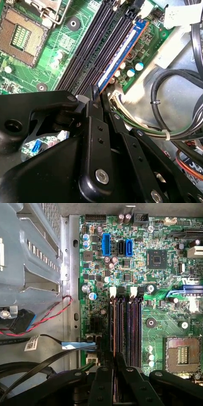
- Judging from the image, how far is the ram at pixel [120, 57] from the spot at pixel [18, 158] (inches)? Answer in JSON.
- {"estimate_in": 4.6}
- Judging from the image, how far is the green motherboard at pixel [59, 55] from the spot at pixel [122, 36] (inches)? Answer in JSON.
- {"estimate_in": 2.4}
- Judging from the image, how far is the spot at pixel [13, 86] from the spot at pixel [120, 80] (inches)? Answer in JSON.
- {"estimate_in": 4.6}
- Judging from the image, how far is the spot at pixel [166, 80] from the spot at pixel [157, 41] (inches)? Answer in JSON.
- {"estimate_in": 2.0}
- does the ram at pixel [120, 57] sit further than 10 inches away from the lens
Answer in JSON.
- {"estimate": false}
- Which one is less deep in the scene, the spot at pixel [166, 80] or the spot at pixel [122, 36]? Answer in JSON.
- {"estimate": "spot at pixel [122, 36]"}
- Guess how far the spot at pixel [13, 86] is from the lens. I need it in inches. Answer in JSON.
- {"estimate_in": 7.0}
